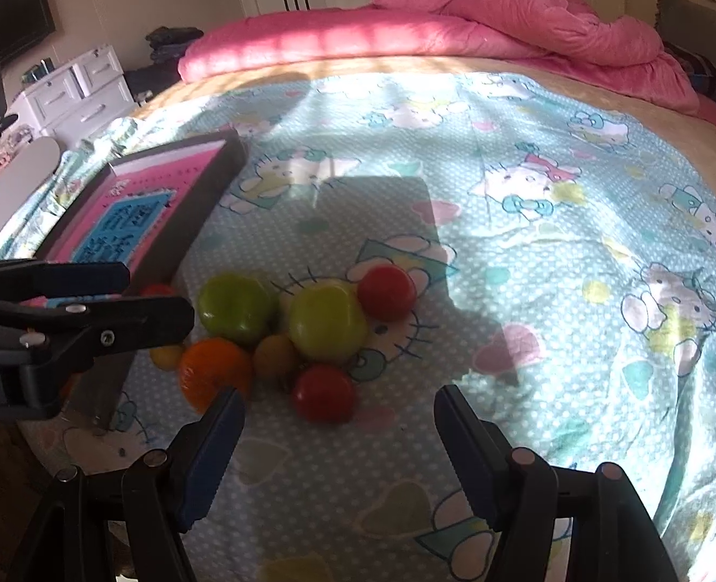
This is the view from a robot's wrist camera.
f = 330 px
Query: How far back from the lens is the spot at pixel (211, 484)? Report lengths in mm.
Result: about 74 mm
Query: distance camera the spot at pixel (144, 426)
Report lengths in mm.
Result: about 155 mm
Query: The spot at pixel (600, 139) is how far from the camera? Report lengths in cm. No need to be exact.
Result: about 30 cm
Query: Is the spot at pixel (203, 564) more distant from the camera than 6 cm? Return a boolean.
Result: true
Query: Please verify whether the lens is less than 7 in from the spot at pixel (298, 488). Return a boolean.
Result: true
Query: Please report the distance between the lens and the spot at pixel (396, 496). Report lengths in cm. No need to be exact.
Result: about 12 cm
